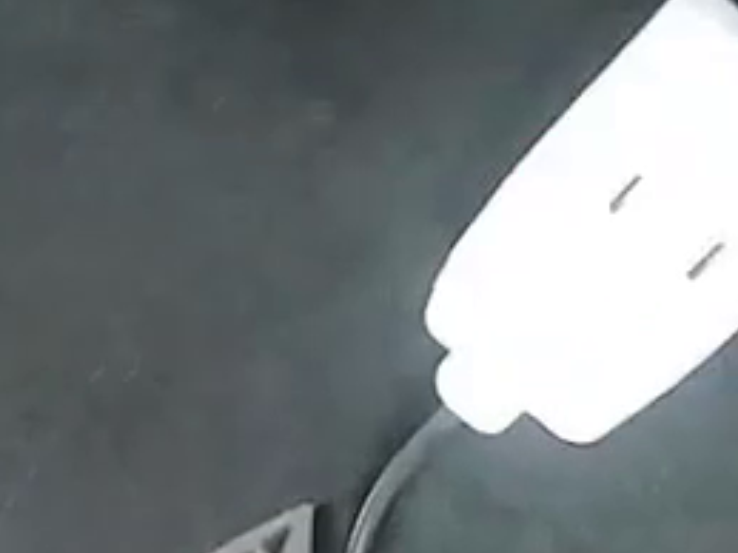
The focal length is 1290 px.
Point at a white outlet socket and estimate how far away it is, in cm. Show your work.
Pixel: (656, 220)
Edge pixels: (531, 148), (731, 335)
Size in the image = √((731 - 531)² + (335 - 148)²) = 274 px
True size ≈ 3.2 cm
Distance = focal length × true size / size in the image = 1290 × 3.2 / 274 = 15.1 cm
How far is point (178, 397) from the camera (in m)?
0.183
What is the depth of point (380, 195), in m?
0.168
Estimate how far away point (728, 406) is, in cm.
17.1
